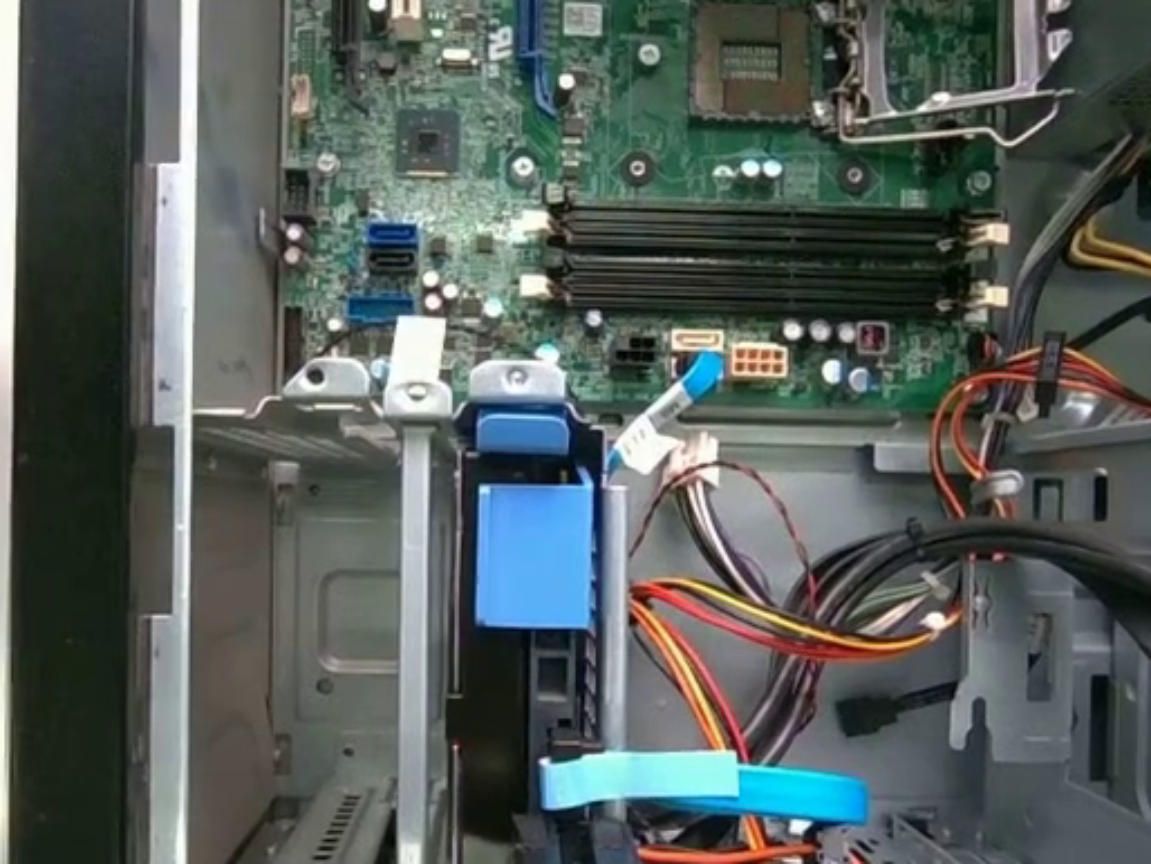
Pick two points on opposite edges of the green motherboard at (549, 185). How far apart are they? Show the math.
True size ≈ 24.0 cm
Edges: (287, 181), (992, 193)
Apparent size = √((992 − 287)² + (193 − 181)²) = 705 px
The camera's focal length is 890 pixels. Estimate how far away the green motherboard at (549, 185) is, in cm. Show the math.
Distance from the camera = focal length × true size ÷ apparent size = 890 × 24.0 ÷ 705 = 30.3 cm
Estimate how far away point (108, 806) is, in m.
0.142
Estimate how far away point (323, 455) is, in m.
0.276
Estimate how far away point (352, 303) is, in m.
0.294
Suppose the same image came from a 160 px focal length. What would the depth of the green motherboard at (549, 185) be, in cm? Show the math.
Distance from the camera = focal length × true size ÷ apparent size = 160 × 24.0 ÷ 705 = 5.4 cm
